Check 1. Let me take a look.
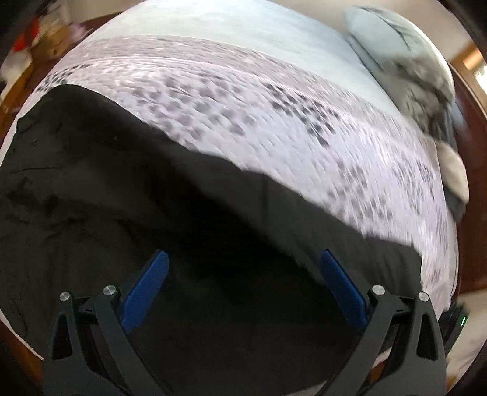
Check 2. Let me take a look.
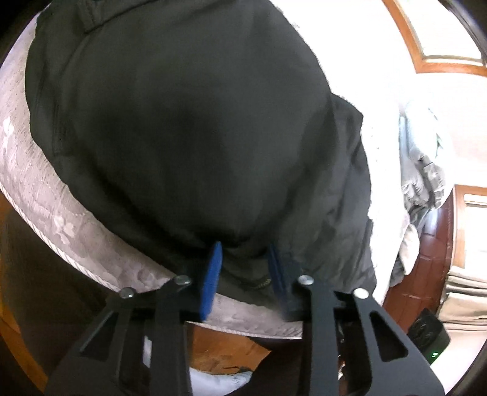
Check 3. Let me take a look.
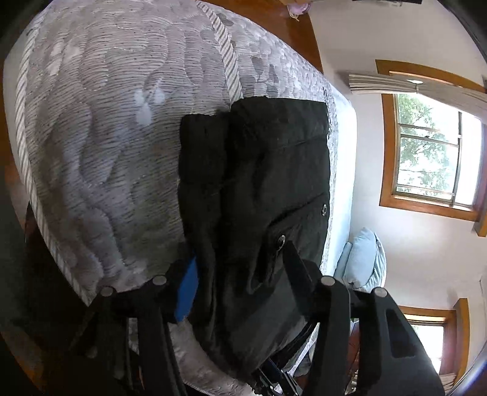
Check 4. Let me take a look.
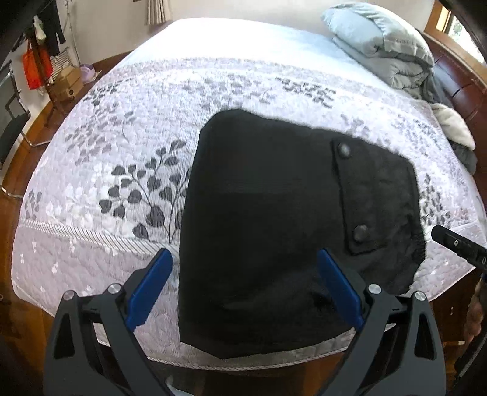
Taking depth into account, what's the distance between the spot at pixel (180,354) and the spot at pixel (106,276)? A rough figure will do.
13 cm
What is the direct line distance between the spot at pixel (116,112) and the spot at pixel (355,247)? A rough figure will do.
48 cm
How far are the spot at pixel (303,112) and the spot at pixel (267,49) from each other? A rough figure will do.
51 cm
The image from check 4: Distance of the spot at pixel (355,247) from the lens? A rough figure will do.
15 cm
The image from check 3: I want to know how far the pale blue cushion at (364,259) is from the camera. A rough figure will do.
124 cm
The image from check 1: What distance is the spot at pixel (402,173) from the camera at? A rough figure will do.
40 cm
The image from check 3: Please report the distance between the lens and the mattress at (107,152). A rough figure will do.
10 cm
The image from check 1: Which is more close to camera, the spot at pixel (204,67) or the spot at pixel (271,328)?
The spot at pixel (271,328)
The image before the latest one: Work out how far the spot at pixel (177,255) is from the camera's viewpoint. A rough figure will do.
15 cm
